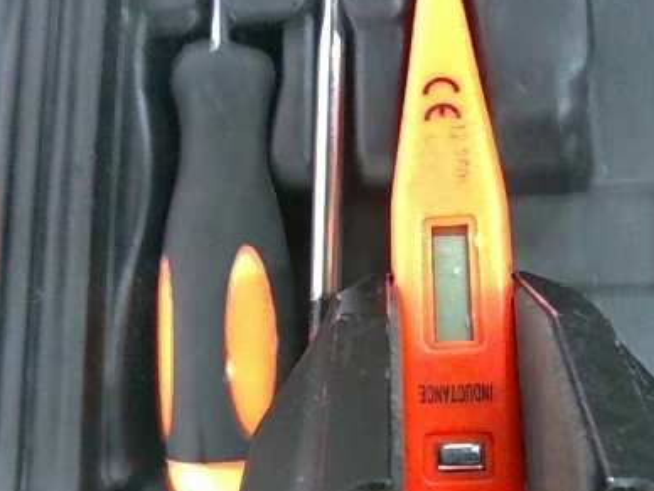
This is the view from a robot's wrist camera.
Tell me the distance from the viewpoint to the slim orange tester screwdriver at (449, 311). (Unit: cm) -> 8.8
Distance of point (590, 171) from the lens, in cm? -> 11.1
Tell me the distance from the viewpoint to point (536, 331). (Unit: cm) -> 8.0
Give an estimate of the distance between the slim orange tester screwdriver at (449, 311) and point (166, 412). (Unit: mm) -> 53
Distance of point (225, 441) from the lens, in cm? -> 10.8
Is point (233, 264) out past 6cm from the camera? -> Yes
